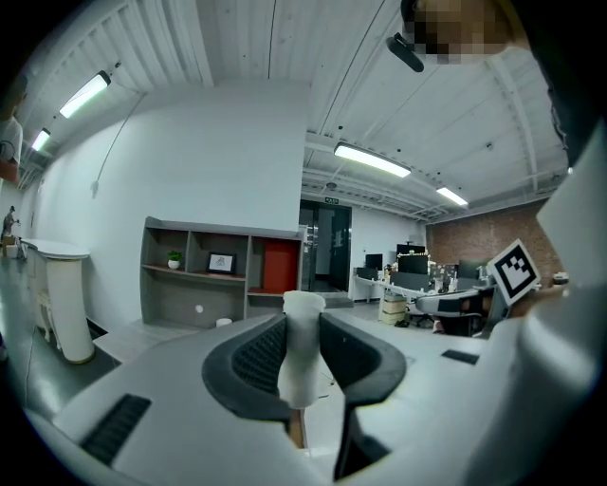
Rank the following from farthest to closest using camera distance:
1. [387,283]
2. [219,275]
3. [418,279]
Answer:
[387,283] → [418,279] → [219,275]

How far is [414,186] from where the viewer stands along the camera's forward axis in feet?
8.95

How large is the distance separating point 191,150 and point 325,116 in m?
1.65

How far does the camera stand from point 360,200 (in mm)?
3752

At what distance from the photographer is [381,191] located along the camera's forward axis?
9.810ft

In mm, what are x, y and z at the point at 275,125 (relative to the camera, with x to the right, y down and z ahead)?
(-204, -892, 910)

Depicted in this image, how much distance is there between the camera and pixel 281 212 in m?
0.85

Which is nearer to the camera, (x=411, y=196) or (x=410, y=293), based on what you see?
(x=410, y=293)

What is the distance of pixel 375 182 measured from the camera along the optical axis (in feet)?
9.23

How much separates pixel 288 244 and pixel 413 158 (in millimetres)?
2729

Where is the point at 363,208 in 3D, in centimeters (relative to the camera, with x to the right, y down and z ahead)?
(187.0, -103.2, 410.1)

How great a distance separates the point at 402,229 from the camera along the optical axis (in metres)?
4.28

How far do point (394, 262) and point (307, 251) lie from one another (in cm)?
280.0

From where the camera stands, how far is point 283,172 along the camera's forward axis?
882 millimetres

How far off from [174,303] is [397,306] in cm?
326.8

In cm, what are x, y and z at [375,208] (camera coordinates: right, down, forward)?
(214.9, -100.0, 390.2)

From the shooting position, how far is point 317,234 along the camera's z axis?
3942mm

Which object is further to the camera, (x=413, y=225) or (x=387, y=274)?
(x=413, y=225)

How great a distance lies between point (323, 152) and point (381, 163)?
3.351 feet

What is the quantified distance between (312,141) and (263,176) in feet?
4.80

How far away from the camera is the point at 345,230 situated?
13.276ft

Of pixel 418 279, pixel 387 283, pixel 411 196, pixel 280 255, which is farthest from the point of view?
pixel 411 196

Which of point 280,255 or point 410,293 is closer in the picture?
point 280,255
